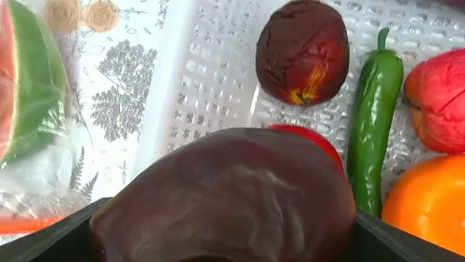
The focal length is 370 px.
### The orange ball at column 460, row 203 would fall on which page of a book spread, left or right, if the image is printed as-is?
Right.

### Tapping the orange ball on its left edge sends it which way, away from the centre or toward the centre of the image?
Away from the centre.

